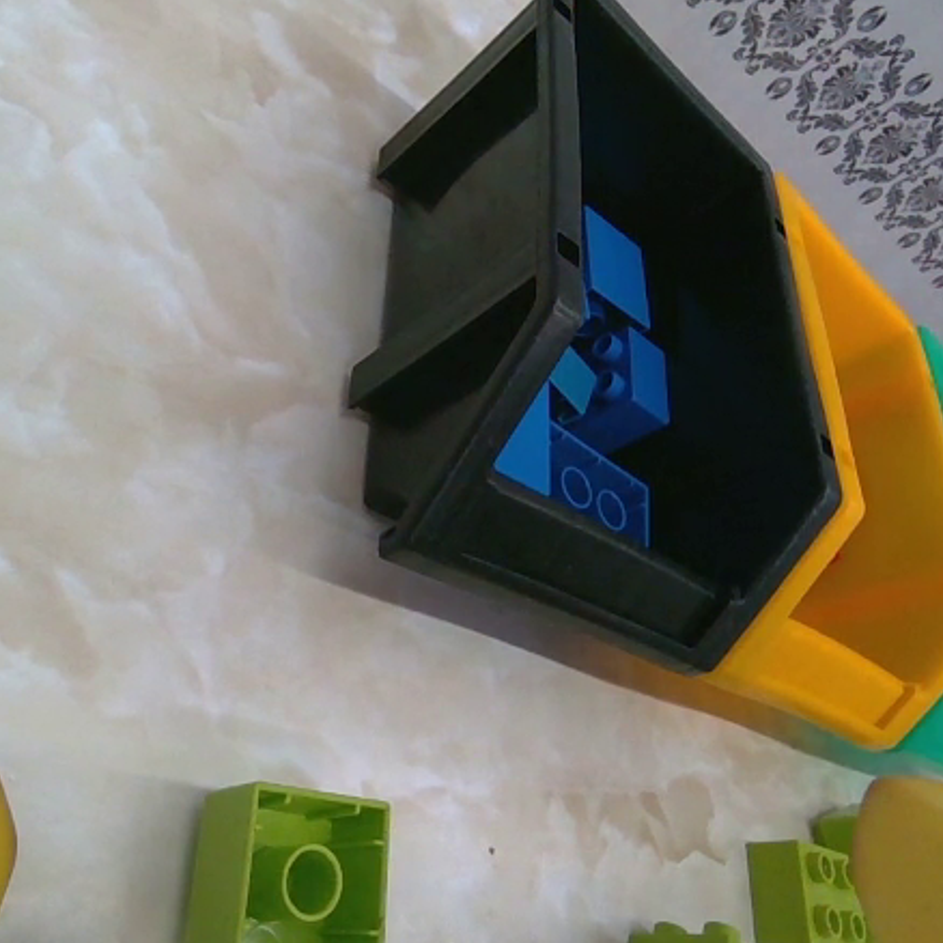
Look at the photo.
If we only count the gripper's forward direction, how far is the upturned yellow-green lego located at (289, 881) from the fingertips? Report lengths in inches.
1.7 in
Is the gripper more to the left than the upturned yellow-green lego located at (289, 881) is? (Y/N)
N
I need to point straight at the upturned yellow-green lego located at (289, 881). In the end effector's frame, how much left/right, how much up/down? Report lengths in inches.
1.1 in to the left / 2.4 in down
